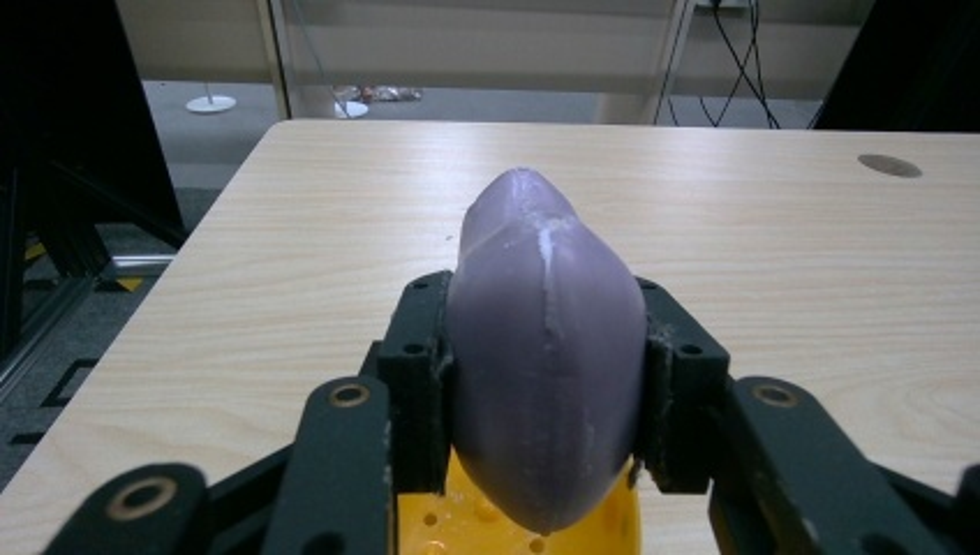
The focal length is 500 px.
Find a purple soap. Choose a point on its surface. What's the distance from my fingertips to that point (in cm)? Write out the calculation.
Where the fingertips would meet: pixel (532, 311), depth ≈ 11.4 cm
Purple soap: pixel (546, 308), depth ≈ 7.0 cm
Forward = object depth - fingertip depth = 7.0 - 11.4 = -4.4 cm
Right of the fingertips ≈ -0.2 cm
Down from the fingertips ≈ -0.3 cm
Distance = √(forward² + right² + down²) = √((-4.4)² + (-0.2)² + (-0.3)²) = 4.4 cm
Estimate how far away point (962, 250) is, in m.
0.346
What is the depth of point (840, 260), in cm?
32.4
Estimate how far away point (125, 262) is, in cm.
131.9
